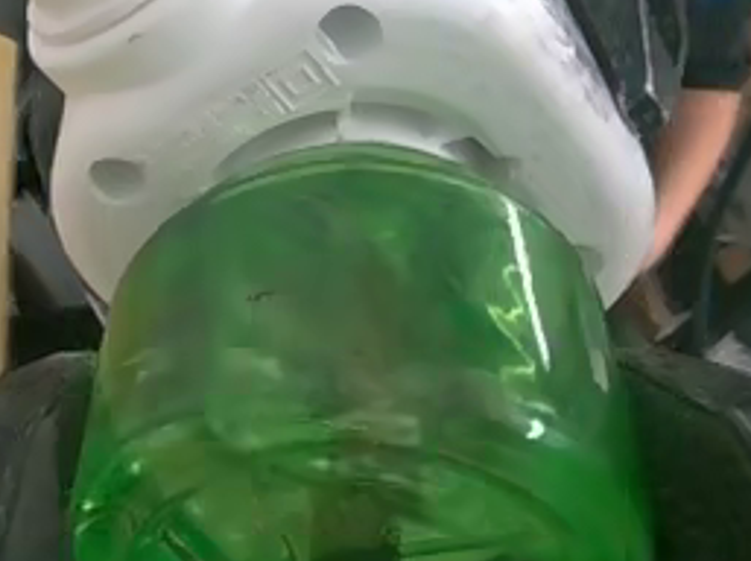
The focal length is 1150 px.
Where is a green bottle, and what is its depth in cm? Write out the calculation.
Position in the image: (357, 492)
Opposite edges: (78, 488), (618, 389)
Apparent span = √((618 - 78)² + (488 - 389)²) = 549 px
Real span ≈ 4.0 cm
Distance from the camera = focal length × real span / apparent span = 1150 × 4.0 / 549 = 8.4 cm
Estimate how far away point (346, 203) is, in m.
0.09
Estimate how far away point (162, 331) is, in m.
0.09
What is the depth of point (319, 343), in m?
0.08
